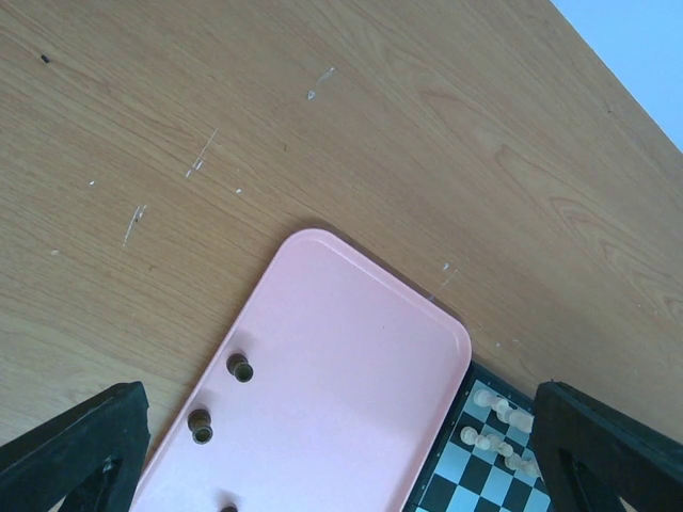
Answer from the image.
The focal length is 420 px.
<question>From the camera, how far is the surface at (398, 349)?</question>
<answer>~38.8cm</answer>
<question>From the camera, how far is the surface at (616, 69)?</question>
<answer>~51.6cm</answer>
<question>From the camera, how far is the surface at (512, 107)?</question>
<answer>~45.4cm</answer>
<question>From the camera, how far is the surface at (239, 465)?</question>
<answer>~32.9cm</answer>
<question>From the camera, how far is the surface at (503, 324)?</question>
<answer>~44.2cm</answer>
<question>From the camera, how far is the surface at (600, 40)?</question>
<answer>~49.3cm</answer>
<question>how far away is the surface at (102, 207) from the camera in this shot</question>
<answer>~29.8cm</answer>
